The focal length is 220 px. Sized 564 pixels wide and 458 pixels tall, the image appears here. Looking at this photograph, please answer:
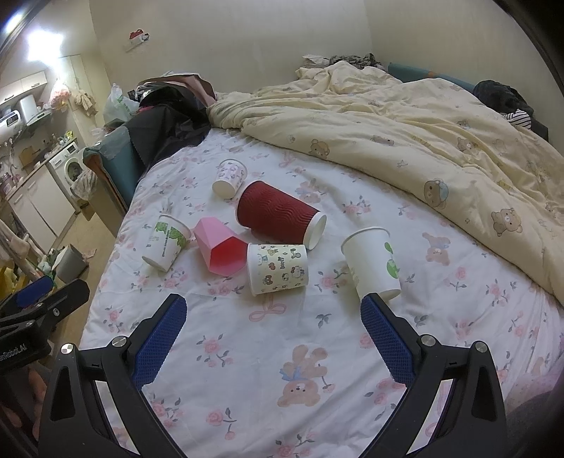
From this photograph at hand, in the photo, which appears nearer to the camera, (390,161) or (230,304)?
(230,304)

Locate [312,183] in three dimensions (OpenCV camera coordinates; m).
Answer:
(0.084, -0.108, 0.450)

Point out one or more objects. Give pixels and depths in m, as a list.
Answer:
- pink faceted cup [220, 246]: 0.291 m
- small patterned cup [230, 177]: 0.438 m
- dark red ribbed cup [278, 213]: 0.324 m
- cartoon-print cup [278, 268]: 0.252 m
- cream bear-print duvet [423, 134]: 0.418 m

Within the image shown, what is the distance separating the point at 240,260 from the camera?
326 millimetres

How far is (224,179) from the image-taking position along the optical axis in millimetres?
431

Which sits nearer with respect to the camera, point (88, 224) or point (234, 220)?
point (234, 220)

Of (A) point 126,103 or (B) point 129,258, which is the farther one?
(A) point 126,103

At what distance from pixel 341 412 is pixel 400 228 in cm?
27.9

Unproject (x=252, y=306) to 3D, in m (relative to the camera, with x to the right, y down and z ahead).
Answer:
(-0.027, 0.097, 0.279)

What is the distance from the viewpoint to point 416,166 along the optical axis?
12.69 inches

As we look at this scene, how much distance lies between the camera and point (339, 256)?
0.314m

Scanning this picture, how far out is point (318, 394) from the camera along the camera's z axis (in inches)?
7.01

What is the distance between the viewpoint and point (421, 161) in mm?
326

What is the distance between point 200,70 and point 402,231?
162.2 cm

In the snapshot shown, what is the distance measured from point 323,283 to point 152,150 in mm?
729

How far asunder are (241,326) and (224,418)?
123mm

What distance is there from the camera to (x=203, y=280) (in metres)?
0.318

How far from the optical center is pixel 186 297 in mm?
300
